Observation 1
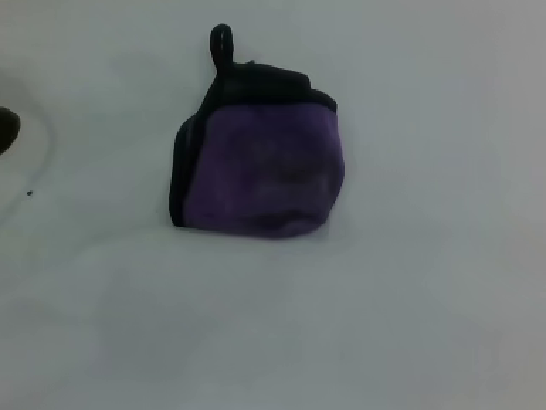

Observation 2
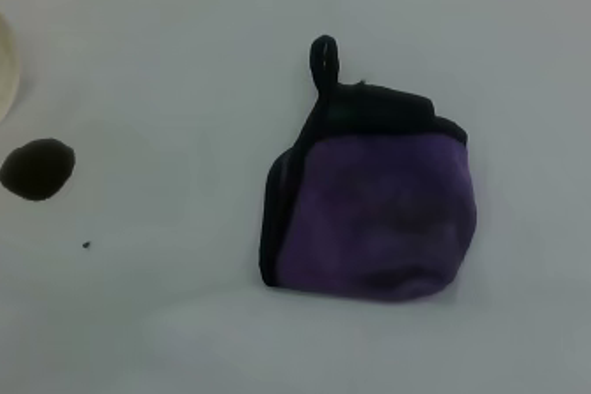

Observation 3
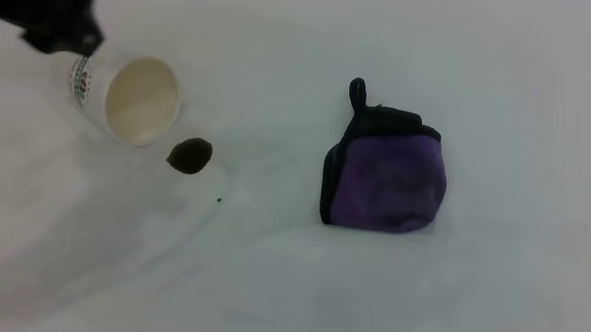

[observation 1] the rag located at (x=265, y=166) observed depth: 560 mm.
